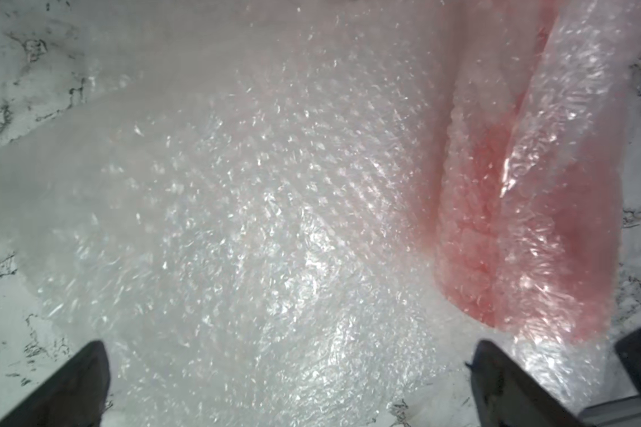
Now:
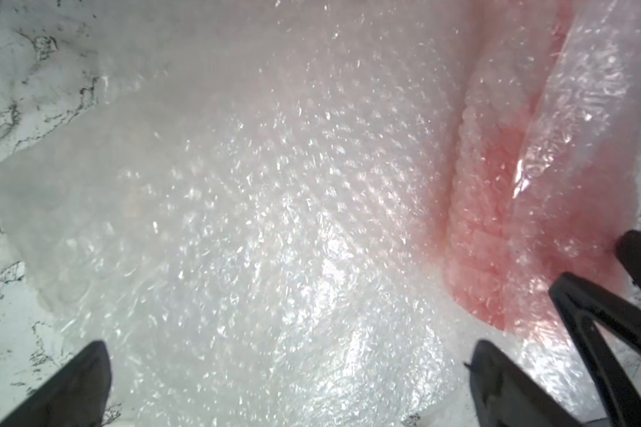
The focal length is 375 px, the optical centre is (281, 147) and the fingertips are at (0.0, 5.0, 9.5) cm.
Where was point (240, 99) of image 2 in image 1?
[218, 98]
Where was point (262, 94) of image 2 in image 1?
[240, 92]
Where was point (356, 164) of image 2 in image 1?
[336, 160]
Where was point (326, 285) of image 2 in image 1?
[309, 276]
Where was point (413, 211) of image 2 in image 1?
[393, 205]
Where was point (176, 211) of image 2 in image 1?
[159, 204]
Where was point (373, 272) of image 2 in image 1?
[355, 264]
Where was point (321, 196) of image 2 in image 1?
[302, 191]
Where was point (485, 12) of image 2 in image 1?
[468, 13]
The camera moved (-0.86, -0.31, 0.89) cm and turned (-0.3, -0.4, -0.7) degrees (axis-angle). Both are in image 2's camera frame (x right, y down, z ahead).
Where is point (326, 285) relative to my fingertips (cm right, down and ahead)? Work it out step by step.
Same point in image 1: (309, 276)
Lens distortion: small
With the camera's turn undone = (309, 276) rotated by (0.3, 0.4, 0.7) degrees = (310, 274)
Parallax in x = 310 - 326 = -16 px
Pixels from centre = 310 - 281 = 29 px
Depth = (focal length × move right - pixels from centre × move ahead) / parallax = (375 × (-0.86) - 29 × 0.89) / (-16) = (-322.5 - 25.81) / (-16) = -348.31 / (-16) = 21.8 cm
Right of the camera ≈ 2.6 cm
Down from the camera ≈ 7.5 cm
Offset = (right, down, depth) - fingertips = (2.6, 7.5, 21.8) - (0.0, 5.0, 9.5) = (2.6, 2.5, 12.3) cm
Between the fingers? no
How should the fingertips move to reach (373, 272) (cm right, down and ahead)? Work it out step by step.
Same point in image 1: (355, 264)
Lens distortion: small
With the camera's turn undone = (355, 264) rotated by (0.3, 0.4, 0.7) degrees = (356, 263)
Parallax in x = 356 - 373 = -17 px
Pixels from centre = 356 - 281 = 75 px
Depth = (focal length × move right - pixels from centre × move ahead) / parallax = (375 × (-0.86) - 75 × 0.89) / (-17) = (-322.5 - 66.75) / (-17) = -389.25 / (-17) = 22.9 cm
Right of the camera ≈ 5.6 cm
Down from the camera ≈ 7.1 cm
Offset = (right, down, depth) - fingertips = (5.6, 7.1, 22.9) - (0.0, 5.0, 9.5) = (5.6, 2.1, 13.4) cm
Between the fingers? no
